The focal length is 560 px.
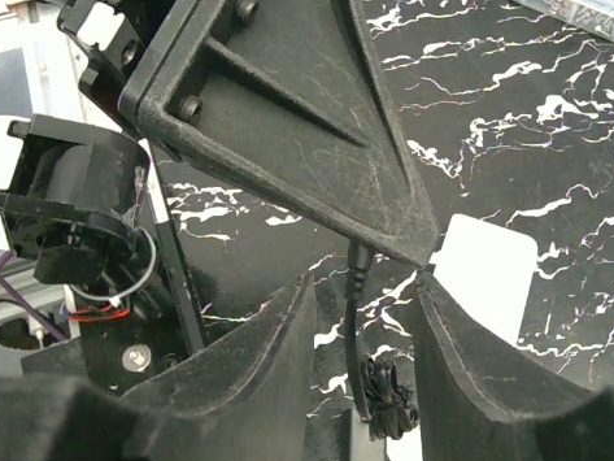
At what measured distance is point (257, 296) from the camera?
0.435m

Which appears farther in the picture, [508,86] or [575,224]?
[508,86]

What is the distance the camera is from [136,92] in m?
0.130

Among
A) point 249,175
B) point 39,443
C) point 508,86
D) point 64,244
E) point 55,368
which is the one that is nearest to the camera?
point 39,443

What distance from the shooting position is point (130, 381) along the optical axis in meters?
0.409

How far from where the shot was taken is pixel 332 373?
403 millimetres

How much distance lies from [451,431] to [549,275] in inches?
14.48

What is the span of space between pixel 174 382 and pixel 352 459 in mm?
326

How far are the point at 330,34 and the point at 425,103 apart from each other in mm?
379

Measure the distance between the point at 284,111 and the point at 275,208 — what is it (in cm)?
32.2

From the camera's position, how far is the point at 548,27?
0.542 metres

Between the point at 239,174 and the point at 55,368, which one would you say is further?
the point at 55,368

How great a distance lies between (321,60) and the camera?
0.486 feet

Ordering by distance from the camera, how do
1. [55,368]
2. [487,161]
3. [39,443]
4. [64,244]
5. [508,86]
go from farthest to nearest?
[508,86], [487,161], [55,368], [64,244], [39,443]

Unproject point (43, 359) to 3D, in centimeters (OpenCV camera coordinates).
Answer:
(-18.5, 9.1, 42.4)

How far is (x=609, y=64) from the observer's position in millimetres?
517

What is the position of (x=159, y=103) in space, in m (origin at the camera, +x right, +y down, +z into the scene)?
(-0.033, -0.029, 0.130)

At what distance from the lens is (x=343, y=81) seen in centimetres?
14.9

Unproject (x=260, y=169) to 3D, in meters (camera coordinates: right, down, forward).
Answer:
(-0.011, -0.015, 0.144)

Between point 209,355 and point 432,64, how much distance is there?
49.1cm

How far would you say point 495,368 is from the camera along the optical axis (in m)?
0.083

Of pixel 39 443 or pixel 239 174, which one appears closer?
pixel 39 443

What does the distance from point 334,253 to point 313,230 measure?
27 mm
